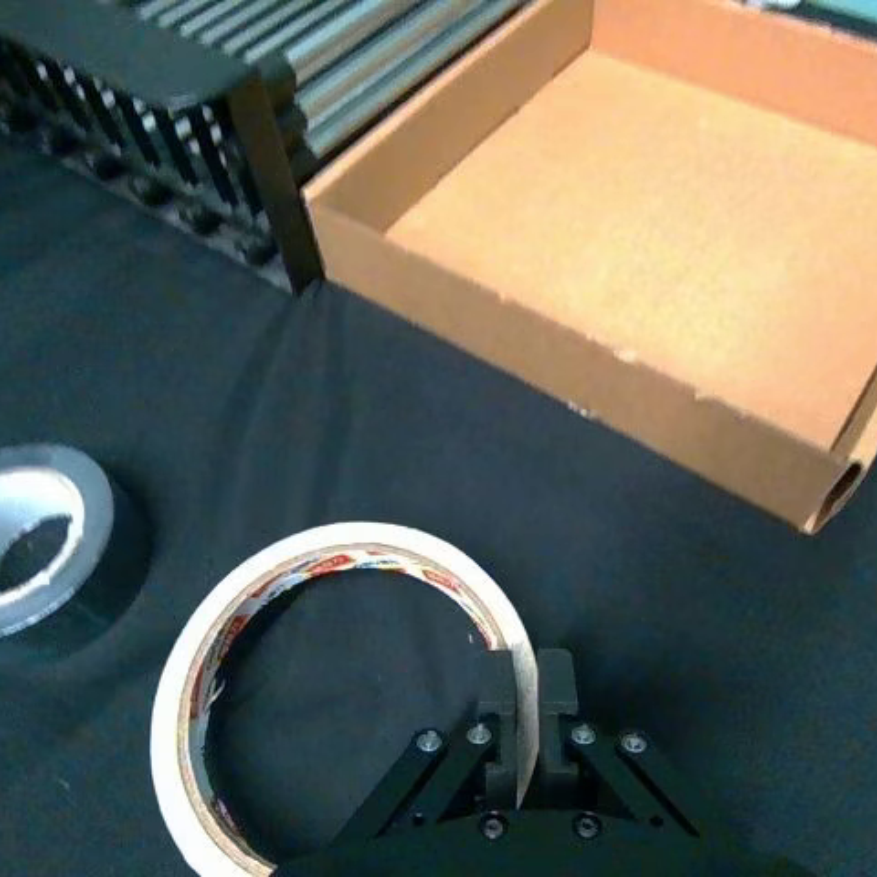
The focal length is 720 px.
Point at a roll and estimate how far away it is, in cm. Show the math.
Pixel: (30, 547)
Edges: (29, 446), (29, 656)
Size in pixels = 656 − 446 = 210 px
Physical size ≈ 5.9 cm
Distance = focal length × physical size ÷ size in pixels = 720 × 5.9 ÷ 210 = 20.2 cm
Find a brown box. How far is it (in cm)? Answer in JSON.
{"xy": [704, 218], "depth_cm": 29.0}
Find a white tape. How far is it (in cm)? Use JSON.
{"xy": [209, 841], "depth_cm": 16.4}
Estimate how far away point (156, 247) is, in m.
0.293
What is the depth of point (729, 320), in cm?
26.1
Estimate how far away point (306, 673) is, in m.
0.196
